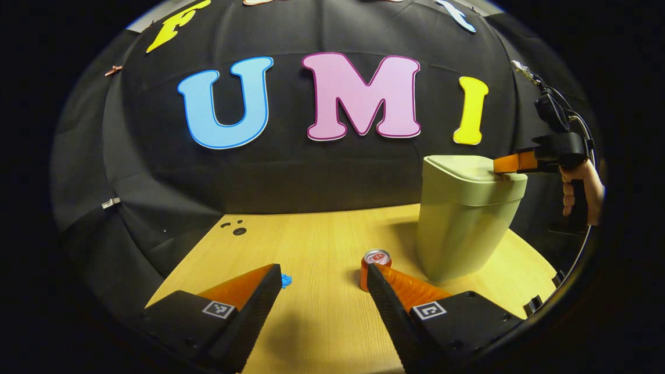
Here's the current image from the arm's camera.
Which is at a greater distance from the camera, the black cloth wall at (304, 173) or the small blue scrap at (286, 280)? Return JSON.

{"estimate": "black cloth wall"}

Is it more than 8 in from the camera to the pale green garbage bin at (463, 225)? Return JSON.

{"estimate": true}

the depth at point (430, 94), in inches? Round it. Return JSON.

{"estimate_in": 18}

distance from camera to point (223, 78), in inches? Round it. Return JSON.

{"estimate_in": 16}

Depth to point (304, 176), please. [inches] Round it. Return JSON.

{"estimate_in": 24}

Work out how far the pale green garbage bin at (463, 225) is from the black cloth wall at (304, 173). [inches] Round it. Return JSON.

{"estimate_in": 19}

